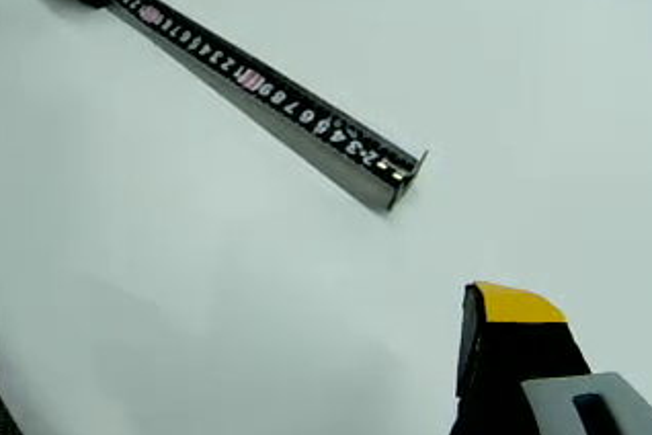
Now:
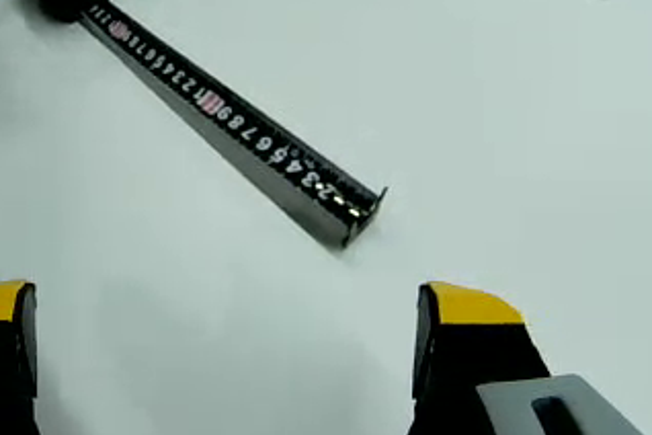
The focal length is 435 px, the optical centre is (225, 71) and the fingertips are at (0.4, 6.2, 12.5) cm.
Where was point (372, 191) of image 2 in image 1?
[413, 156]
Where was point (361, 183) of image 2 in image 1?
[402, 149]
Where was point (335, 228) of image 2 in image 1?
[381, 191]
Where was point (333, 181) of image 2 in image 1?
[375, 148]
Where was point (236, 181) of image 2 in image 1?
[279, 153]
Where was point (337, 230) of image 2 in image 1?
[383, 193]
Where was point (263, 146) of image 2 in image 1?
[306, 119]
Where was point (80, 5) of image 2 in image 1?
out of view
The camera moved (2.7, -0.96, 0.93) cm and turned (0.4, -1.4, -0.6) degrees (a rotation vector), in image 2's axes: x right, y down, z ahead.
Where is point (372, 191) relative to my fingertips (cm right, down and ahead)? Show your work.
Match in image 1: (413, 156)
Lens distortion: too large to triangulate
Depth ≈ 18.9 cm
Right of the camera ≈ 6.8 cm
Down from the camera ≈ 5.6 cm
Offset = (right, down, depth) − fingertips = (6.8, 5.6, 18.9) − (0.4, 6.2, 12.5) = (6.4, -0.6, 6.4) cm
Is that point where the fingertips would close? no
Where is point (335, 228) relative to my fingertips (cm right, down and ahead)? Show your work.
Match in image 1: (381, 191)
Lens distortion: too large to triangulate
Depth ≈ 17.1 cm
Right of the camera ≈ 4.6 cm
Down from the camera ≈ 6.6 cm
Offset = (right, down, depth) − fingertips = (4.6, 6.6, 17.1) − (0.4, 6.2, 12.5) = (4.2, 0.4, 4.6) cm
Is that point where the fingertips would close? no
